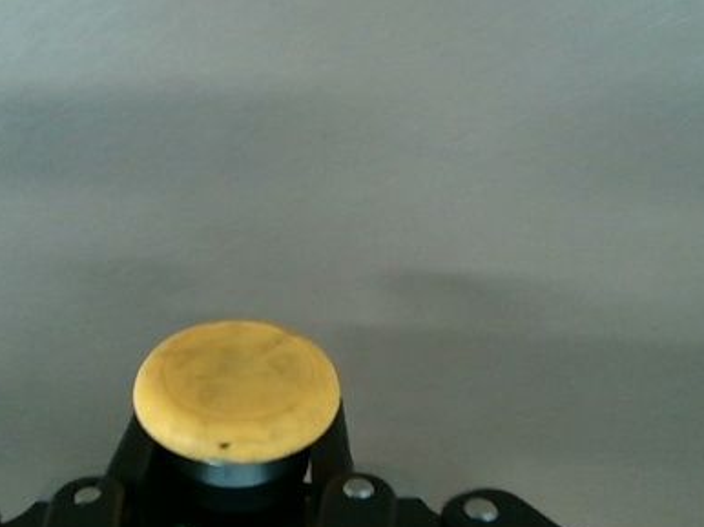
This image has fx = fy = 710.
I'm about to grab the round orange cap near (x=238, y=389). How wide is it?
4.1 cm

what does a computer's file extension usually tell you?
it usually tells you what type of file it is, like .txt for plain text.

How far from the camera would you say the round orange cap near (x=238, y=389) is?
13.9 cm

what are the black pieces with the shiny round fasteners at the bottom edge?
parts of the gripper

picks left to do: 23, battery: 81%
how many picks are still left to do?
there are 23 picks left to do.

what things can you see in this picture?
a round yellow-topped object, black gripper parts, a grey surface

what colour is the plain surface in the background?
grey

